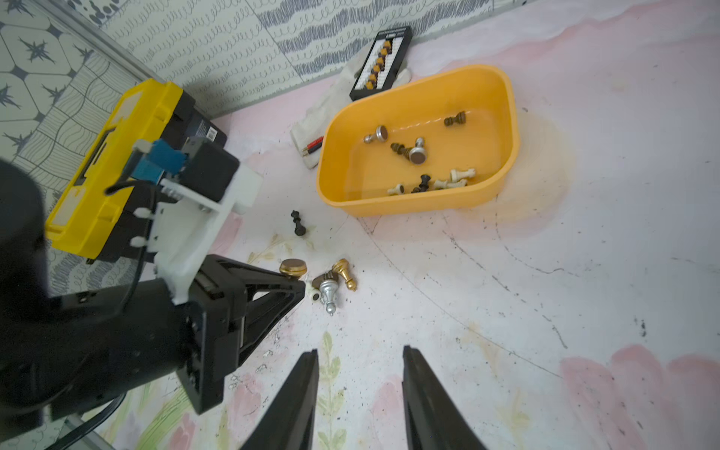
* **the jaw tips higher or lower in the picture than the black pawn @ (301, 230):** lower
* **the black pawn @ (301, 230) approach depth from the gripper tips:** 11.6 inches
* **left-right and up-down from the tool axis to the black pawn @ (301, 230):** 3.6 inches left; 4.3 inches down
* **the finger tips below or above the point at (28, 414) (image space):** above
